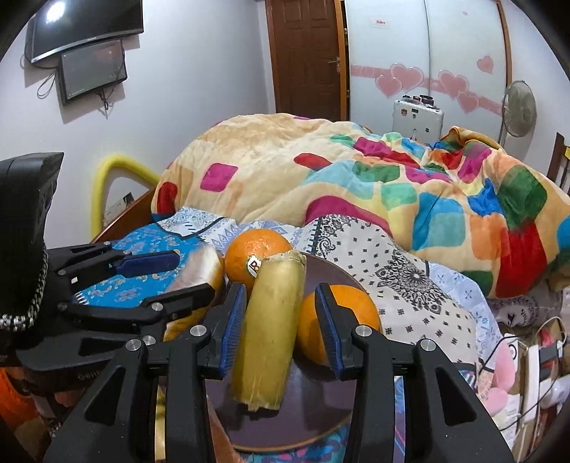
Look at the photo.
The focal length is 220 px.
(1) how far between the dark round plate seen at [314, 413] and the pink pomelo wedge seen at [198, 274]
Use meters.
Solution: Approx. 0.13 m.
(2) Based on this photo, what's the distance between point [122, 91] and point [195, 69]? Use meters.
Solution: Approx. 0.67 m.
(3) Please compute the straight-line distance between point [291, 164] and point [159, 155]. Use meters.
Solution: Approx. 1.16 m.
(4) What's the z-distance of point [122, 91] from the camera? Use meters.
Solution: Approx. 0.81 m.
